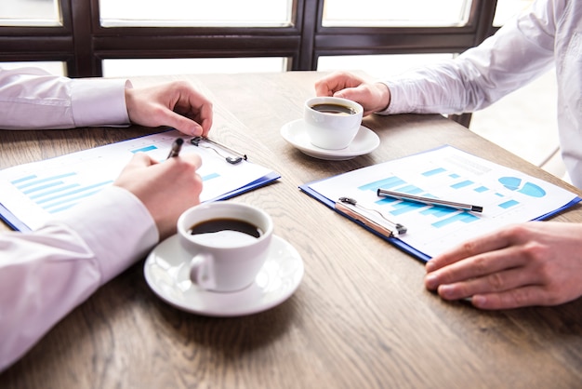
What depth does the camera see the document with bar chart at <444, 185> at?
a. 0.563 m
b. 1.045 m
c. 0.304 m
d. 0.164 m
b
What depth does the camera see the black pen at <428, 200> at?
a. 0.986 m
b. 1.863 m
a
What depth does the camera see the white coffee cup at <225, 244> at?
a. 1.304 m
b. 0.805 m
b
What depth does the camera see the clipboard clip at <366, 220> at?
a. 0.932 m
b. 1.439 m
a
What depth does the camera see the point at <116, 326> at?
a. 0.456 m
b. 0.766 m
b
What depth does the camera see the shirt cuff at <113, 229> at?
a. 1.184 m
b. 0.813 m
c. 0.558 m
b
